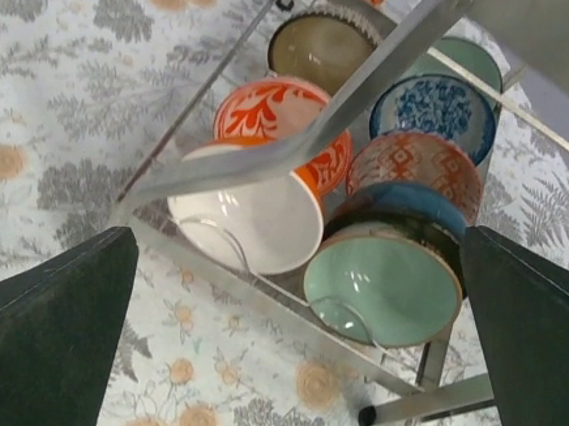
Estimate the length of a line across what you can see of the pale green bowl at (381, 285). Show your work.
True size ≈ 11.4 cm
Edge pixels: (318, 252), (447, 327)
Size in the image = sqrt((447 - 318)^2 + (327 - 252)^2) = 149 px
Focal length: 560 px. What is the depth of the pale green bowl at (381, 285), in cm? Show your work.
Distance from the camera = focal length * true size / size in the image = 560 * 11.4 / 149 = 42.8 cm
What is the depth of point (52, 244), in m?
0.42
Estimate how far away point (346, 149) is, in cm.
44.7
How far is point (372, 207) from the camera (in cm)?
41.1
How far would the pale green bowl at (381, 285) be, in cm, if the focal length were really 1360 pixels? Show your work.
Distance from the camera = focal length * true size / size in the image = 1360 * 11.4 / 149 = 104.1 cm
